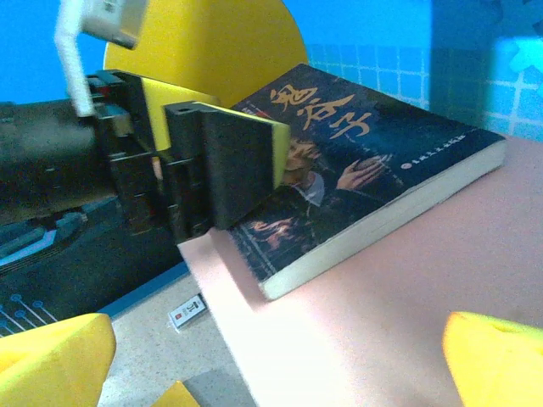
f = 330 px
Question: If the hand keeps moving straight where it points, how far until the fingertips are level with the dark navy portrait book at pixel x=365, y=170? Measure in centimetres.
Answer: 10 cm ahead.

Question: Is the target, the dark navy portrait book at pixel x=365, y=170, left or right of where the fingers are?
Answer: Confirmed: right.

